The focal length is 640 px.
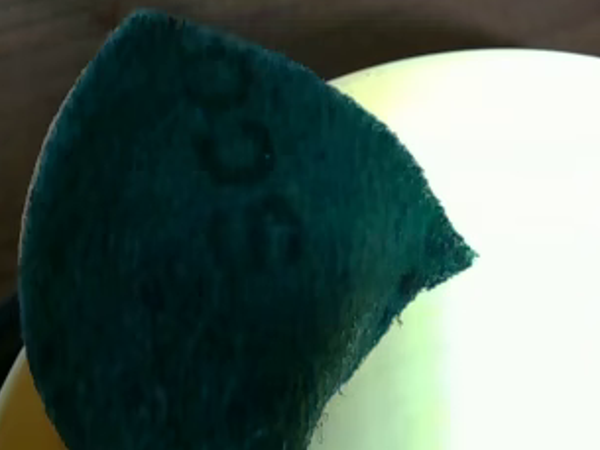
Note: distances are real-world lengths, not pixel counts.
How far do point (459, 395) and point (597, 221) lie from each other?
4.5 centimetres

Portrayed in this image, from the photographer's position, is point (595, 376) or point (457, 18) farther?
point (457, 18)

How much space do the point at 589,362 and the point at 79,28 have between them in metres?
0.129

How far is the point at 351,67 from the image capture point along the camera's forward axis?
15.3 centimetres

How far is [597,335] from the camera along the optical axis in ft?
0.455

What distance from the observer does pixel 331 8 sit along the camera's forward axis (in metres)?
0.155

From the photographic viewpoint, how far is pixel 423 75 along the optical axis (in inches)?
4.66

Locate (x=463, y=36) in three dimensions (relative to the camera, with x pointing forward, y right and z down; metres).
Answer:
(0.162, 0.038, -0.044)

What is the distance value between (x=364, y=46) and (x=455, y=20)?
0.96 inches

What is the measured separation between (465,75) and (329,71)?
3.8 centimetres

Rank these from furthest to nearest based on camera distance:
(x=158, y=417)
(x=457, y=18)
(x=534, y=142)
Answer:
(x=457, y=18)
(x=534, y=142)
(x=158, y=417)

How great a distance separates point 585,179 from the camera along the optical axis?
137 millimetres

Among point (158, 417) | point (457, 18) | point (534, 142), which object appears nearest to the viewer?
point (158, 417)

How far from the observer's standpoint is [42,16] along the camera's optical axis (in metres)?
0.137

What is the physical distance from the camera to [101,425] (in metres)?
0.065

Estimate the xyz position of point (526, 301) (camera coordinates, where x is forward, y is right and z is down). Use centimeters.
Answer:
(13.6, 4.5, 1.6)

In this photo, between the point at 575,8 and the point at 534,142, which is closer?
the point at 534,142

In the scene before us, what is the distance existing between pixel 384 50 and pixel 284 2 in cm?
2.6

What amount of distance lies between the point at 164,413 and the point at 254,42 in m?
0.103

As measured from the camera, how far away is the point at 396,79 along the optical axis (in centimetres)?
11.6

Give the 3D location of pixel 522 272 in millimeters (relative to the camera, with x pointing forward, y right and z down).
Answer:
(136, 44, 10)

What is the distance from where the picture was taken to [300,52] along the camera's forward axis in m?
0.151
